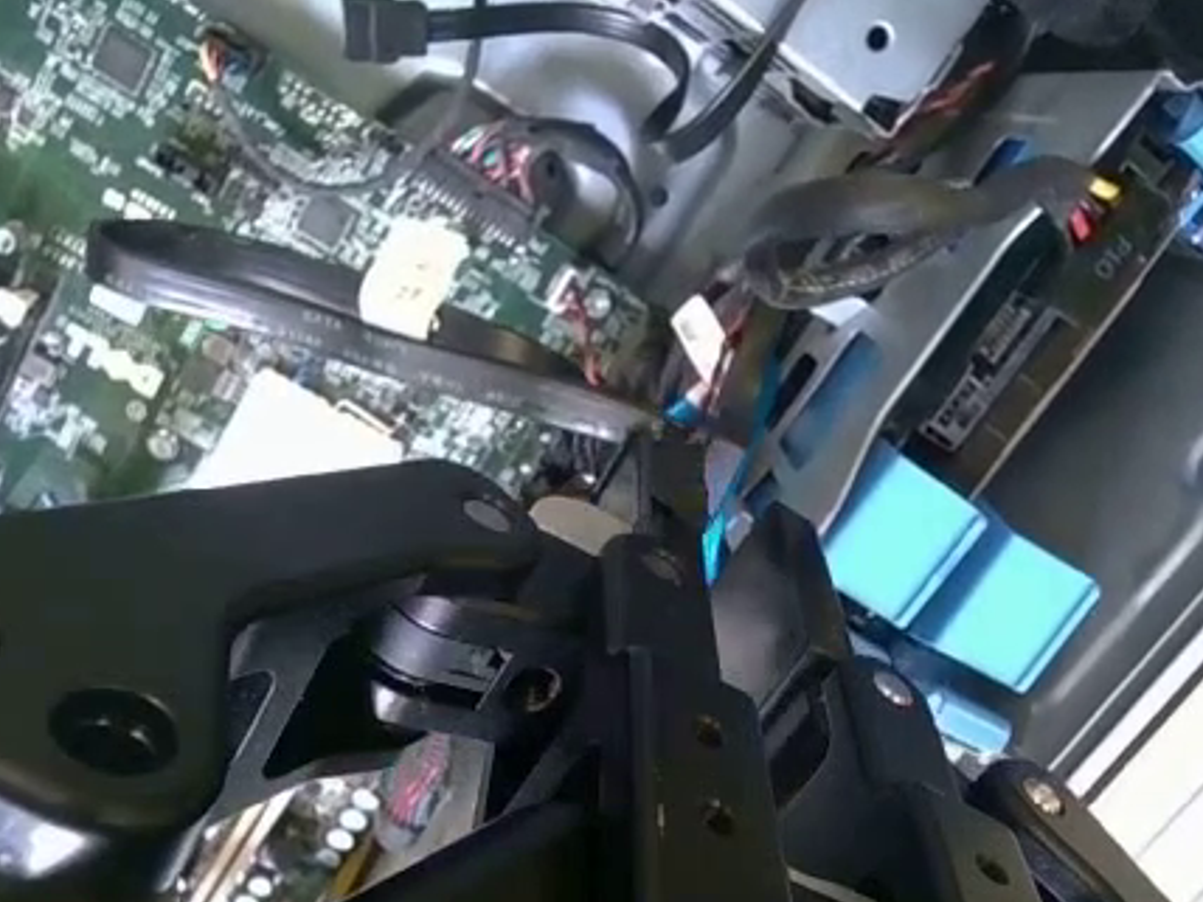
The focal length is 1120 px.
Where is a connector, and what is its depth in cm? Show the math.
Pixel: (383, 29)
Edge pixels: (344, 29), (428, 29)
Size in the image = 428 - 344 = 84 px
True size ≈ 1.9 cm
Distance = focal length × true size / size in the image = 1120 × 1.9 / 84 = 25.3 cm
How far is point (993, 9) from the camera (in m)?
0.218
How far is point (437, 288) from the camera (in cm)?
19.0
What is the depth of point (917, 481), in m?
0.195
